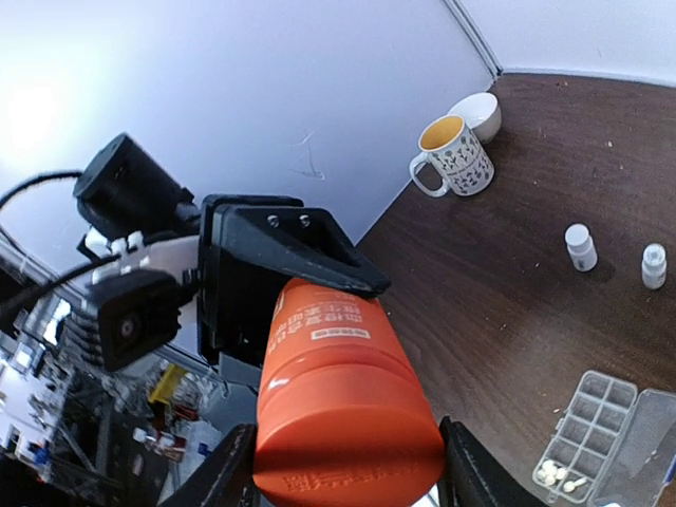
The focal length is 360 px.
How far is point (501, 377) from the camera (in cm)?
38.2
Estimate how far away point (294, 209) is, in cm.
18.1
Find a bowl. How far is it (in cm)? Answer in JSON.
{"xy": [475, 111], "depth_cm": 63.4}
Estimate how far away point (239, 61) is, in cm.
57.4
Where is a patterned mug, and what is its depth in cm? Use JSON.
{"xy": [449, 153], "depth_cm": 52.3}
